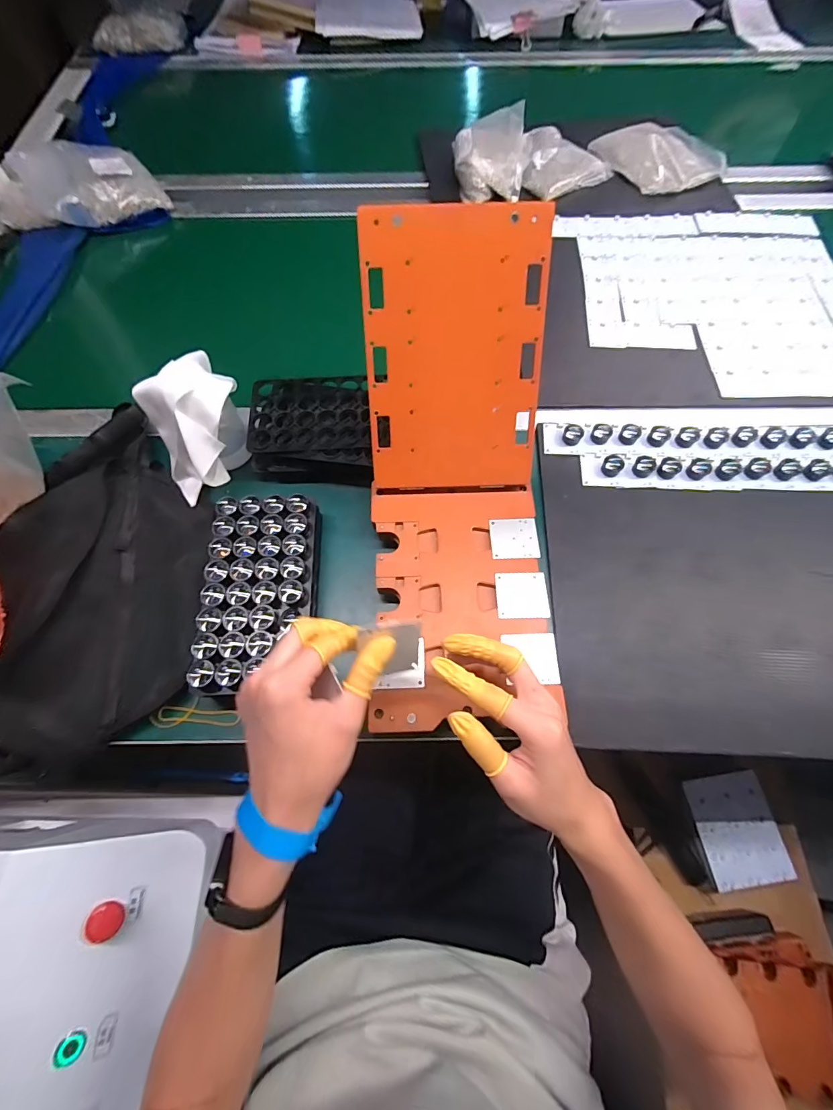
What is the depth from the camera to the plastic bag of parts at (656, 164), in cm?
70.6
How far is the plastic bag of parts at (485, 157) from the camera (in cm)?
68.9
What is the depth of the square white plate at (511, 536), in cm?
42.5
